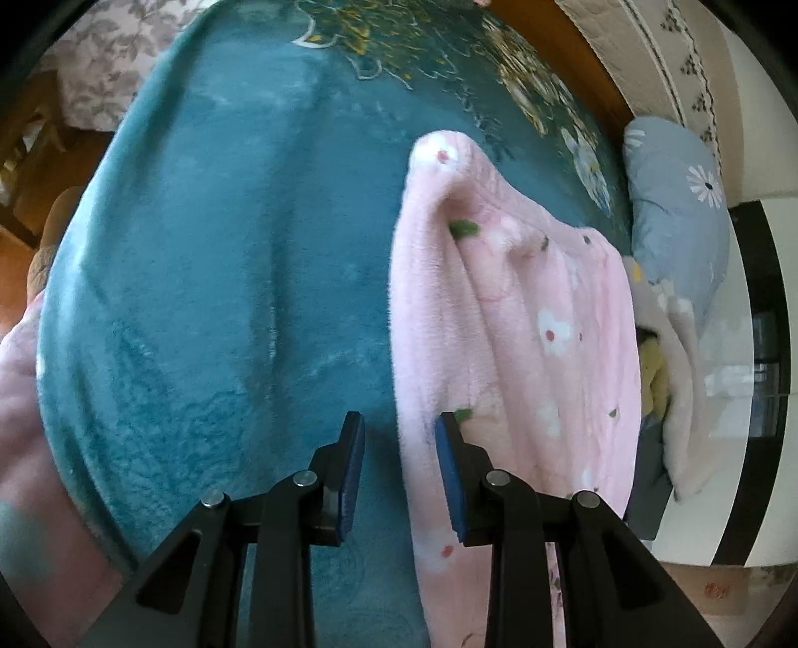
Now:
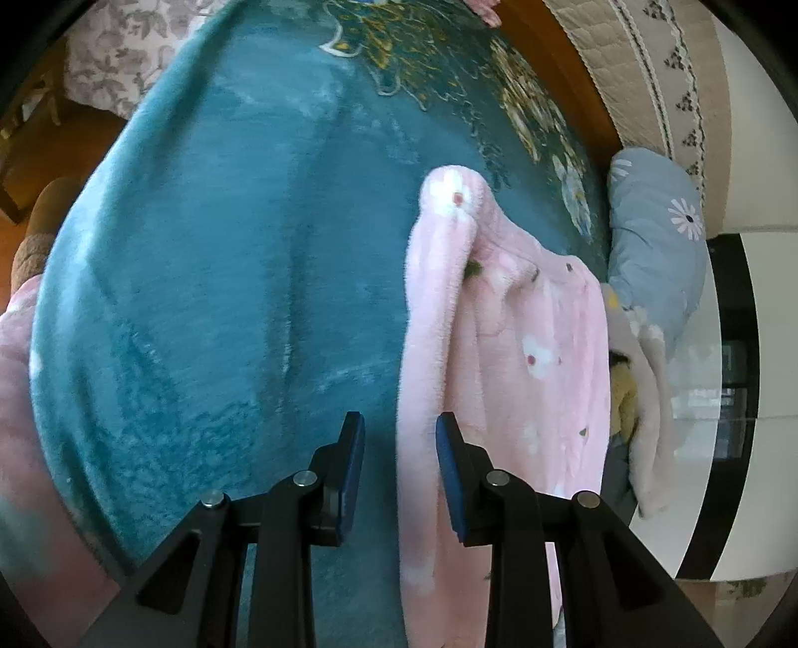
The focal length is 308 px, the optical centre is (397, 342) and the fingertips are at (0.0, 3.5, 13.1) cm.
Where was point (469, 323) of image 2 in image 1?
[467, 290]
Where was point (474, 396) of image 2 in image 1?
[483, 375]
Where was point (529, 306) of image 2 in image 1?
[542, 277]
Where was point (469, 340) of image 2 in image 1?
[468, 309]
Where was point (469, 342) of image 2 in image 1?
[468, 312]
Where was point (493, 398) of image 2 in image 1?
[502, 371]
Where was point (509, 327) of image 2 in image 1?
[516, 296]
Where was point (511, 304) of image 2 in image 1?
[518, 272]
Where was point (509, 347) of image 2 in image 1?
[518, 317]
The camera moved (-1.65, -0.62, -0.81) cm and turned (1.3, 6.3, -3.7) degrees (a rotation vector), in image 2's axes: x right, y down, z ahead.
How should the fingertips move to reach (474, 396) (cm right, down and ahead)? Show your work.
Same point in image 1: (483, 375)
Lens distortion: small
With the camera's turn undone = (483, 375) rotated by (-1.3, -6.3, 3.7) degrees = (445, 386)
Disparity in x = 445 - 474 = -29 px
Pixels from centre = 445 - 397 = 48 px
Depth = (focal length · move right - pixels from centre · move ahead) / disparity = (308 · (-1.65) - 48 · (-0.81)) / (-29) = (-508.2 - (-38.88)) / (-29) = -469.32 / (-29) = 16.2 cm
Right of the camera ≈ 4.2 cm
Down from the camera ≈ 3.0 cm
From the fingertips = (right, down, depth) - fingertips = (4.2, 3.0, 16.2) - (0.0, 3.5, 13.1) = (4.2, -0.5, 3.1) cm
Between the fingers? no
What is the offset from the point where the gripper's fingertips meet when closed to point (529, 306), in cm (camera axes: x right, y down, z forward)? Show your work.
Same point in image 1: (542, 277)
Lens distortion: too large to triangulate
Depth by eye ≈ 21.6 cm
Right of the camera ≈ 10.0 cm
Down from the camera ≈ -2.7 cm
From the fingertips = (right, down, depth) - fingertips = (10.0, -2.7, 21.6) - (0.0, 3.5, 13.1) = (10.0, -6.2, 8.5) cm
Between the fingers? no
